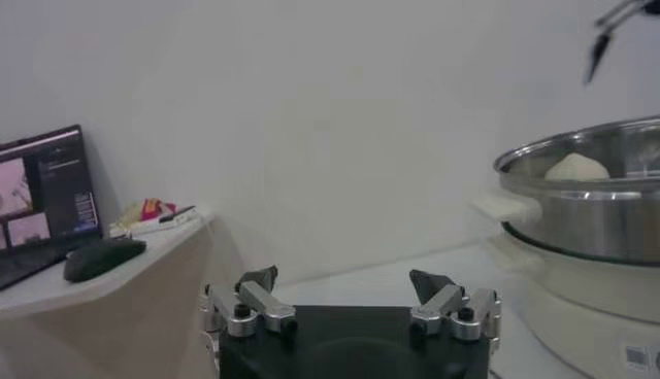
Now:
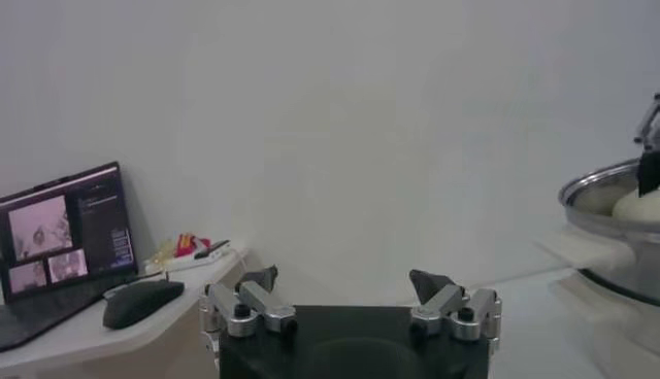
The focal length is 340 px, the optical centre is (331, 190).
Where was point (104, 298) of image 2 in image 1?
[66, 258]
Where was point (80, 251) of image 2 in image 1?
[42, 215]
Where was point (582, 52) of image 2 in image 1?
[533, 34]
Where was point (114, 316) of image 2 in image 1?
[75, 270]
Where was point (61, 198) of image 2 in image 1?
[19, 161]
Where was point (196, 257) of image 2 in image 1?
[161, 221]
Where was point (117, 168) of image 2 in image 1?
[78, 131]
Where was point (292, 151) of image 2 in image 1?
[258, 120]
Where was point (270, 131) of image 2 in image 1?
[236, 99]
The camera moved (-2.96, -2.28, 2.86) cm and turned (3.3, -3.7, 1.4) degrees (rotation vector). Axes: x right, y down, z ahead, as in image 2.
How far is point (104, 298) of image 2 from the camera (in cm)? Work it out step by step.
Same point in image 1: (66, 258)
Lens distortion: small
With the camera's turn undone = (66, 258) rotated by (-3.3, 3.7, -1.4) degrees = (98, 281)
Parallax in y = 281 - 298 = -17 px
Pixels from centre = 281 - 190 = 91 px
Depth = (focal length * move down - pixels from centre * move ahead) / parallax = (340 * (-2.28) - 91 * 2.86) / (-17) = (-775.2 - 260.26) / (-17) = -1035.46 / (-17) = 60.9 cm
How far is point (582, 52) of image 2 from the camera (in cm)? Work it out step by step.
Same point in image 1: (533, 34)
Lens distortion: small
With the camera's turn undone = (533, 34) rotated by (-3.3, 3.7, -1.4) degrees = (554, 46)
Parallax in x = 554 - 582 = -28 px
Pixels from centre = 554 - 331 = 223 px
Depth = (focal length * move right - pixels from centre * move ahead) / parallax = (340 * (-2.96) - 223 * 2.86) / (-28) = (-1006.4 - 637.78) / (-28) = -1644.18 / (-28) = 58.7 cm
